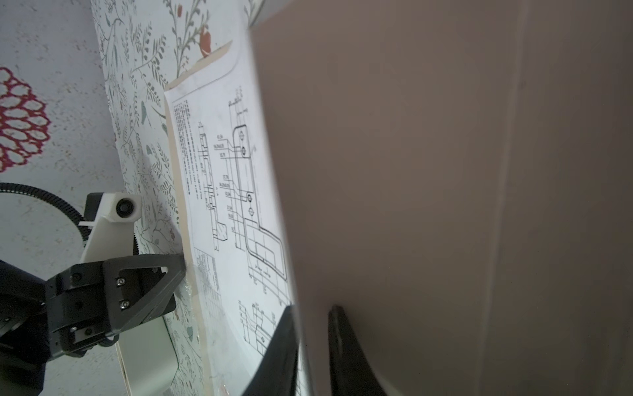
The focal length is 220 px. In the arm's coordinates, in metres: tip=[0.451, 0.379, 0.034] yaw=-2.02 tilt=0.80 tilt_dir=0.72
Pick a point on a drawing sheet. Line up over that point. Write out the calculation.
Drawing sheet: at (234, 221)
Where the gripper would land: (330, 303)
Error right in the image ≈ -0.076 m
Error up in the image ≈ 0.022 m
Image right, in the arm's axes = (cos(yaw), sin(yaw)) = (cos(-2.02), sin(-2.02)) = (-0.434, -0.901)
Image up, in the arm's axes = (-sin(yaw), cos(yaw)) = (0.901, -0.434)
Move = error right × image right + error up × image up = -0.076 × (-0.434, -0.901) + 0.022 × (0.901, -0.434) = (0.053, 0.059) m
Target = tip + move = (0.451, 0.379) + (0.053, 0.059) = (0.504, 0.438) m
Length of the move = √(0.053² + 0.059²) = 0.079 m
Lined up already (within 0.02 m)? 0.079 ≥ 0.02, so no
